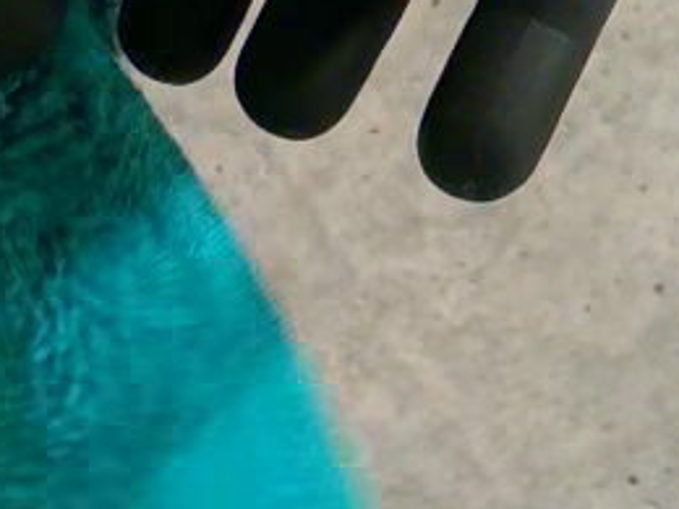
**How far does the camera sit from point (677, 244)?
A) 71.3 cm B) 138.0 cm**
A) 71.3 cm

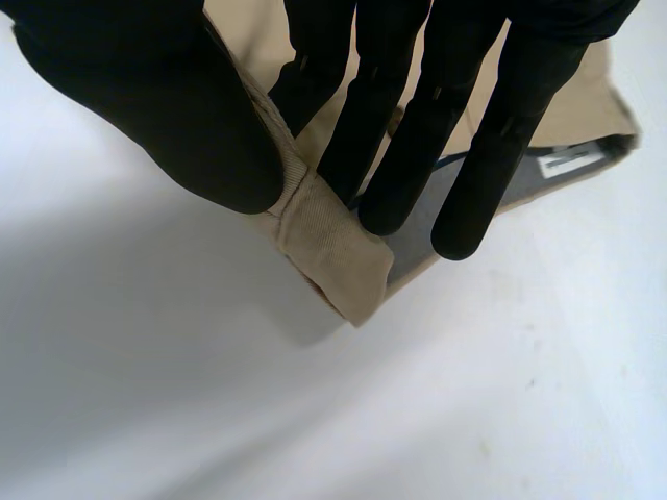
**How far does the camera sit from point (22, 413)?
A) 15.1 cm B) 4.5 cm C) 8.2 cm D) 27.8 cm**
A) 15.1 cm

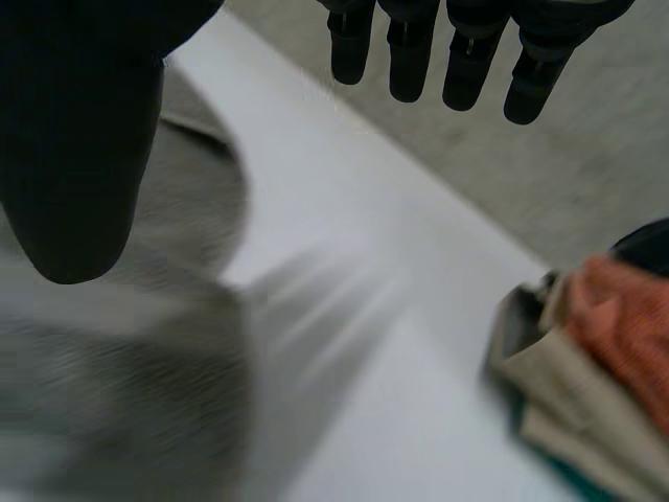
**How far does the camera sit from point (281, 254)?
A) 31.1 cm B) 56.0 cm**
A) 31.1 cm

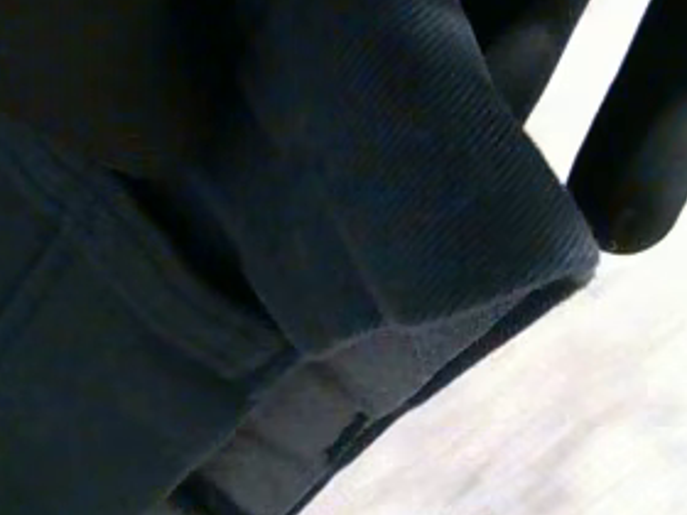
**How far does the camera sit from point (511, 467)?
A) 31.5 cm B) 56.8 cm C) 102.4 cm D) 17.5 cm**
B) 56.8 cm

